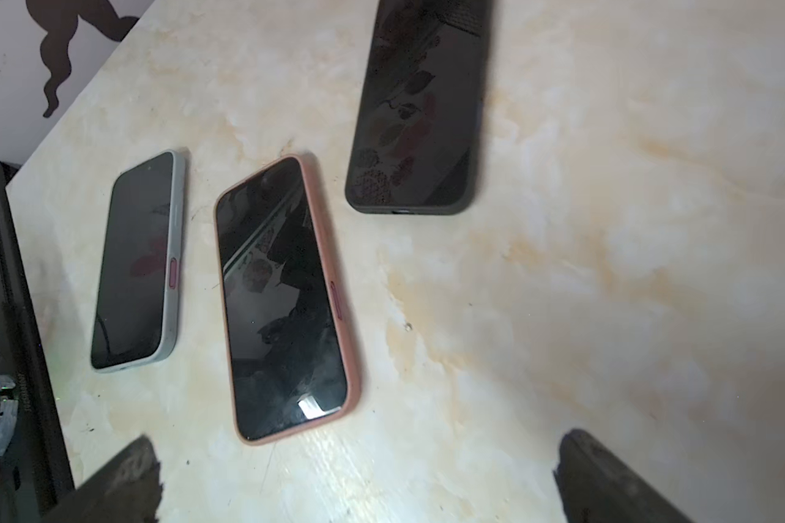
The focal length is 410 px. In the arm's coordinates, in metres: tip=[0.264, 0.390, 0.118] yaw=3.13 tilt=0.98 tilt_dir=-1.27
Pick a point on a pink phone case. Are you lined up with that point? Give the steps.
Pink phone case: at (323, 232)
Going straight down, the gripper lands at: (451, 441)
Gap right in the picture ~ -0.064 m
Gap up in the picture ~ 0.103 m
Picture right, in the arm's axes = (cos(yaw), sin(yaw)) = (cos(3.13), sin(3.13)) = (-1.000, 0.012)
Picture up, in the arm's axes = (-sin(yaw), cos(yaw)) = (-0.012, -1.000)
Move = gap right * picture right + gap up * picture up = -0.064 * (-1.000, 0.012) + 0.103 * (-0.012, -1.000) = (0.063, -0.104) m
Target = tip + move = (0.264, 0.390) + (0.063, -0.104) = (0.327, 0.286) m
Length of the move = sqrt(0.063**2 + (-0.104)**2) = 0.122 m
Lined up (within 0.02 m)? 0.122 >= 0.02, so no
